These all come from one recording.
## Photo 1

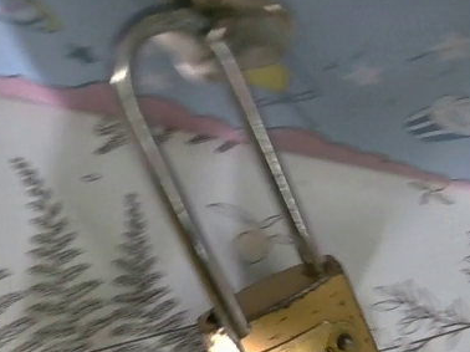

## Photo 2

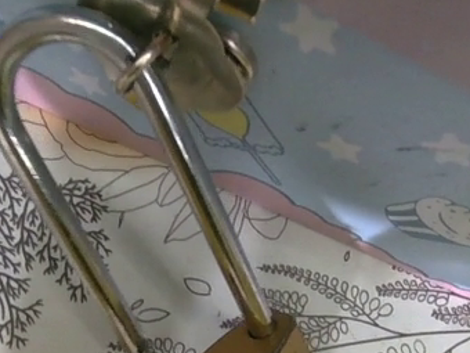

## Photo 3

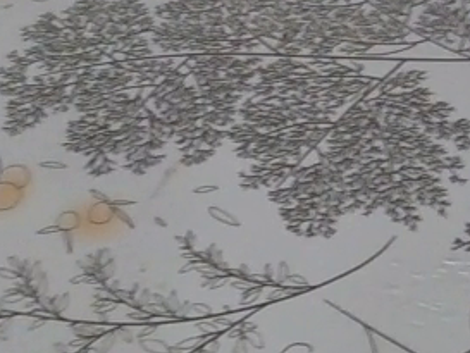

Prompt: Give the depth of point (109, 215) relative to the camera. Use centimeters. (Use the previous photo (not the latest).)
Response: 10.2 cm

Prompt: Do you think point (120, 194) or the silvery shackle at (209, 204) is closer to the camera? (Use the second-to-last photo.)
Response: The silvery shackle at (209, 204)

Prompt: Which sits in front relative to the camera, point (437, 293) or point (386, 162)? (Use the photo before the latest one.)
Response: Point (386, 162)

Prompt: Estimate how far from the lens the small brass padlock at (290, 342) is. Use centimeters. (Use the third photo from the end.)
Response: 9.1 cm

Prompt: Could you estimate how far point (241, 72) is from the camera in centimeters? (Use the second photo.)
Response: 6.7 cm

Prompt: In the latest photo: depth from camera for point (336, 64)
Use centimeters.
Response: 19.1 cm

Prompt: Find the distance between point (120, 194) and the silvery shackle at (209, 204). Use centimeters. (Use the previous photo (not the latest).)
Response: 3.5 cm

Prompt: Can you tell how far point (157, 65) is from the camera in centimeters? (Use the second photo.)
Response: 6.5 cm

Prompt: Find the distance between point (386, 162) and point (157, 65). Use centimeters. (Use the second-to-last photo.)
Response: 3.4 cm

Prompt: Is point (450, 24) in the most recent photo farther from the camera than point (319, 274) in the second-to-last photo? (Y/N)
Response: Y

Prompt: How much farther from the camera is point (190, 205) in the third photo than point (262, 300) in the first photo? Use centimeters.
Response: 8.1 cm

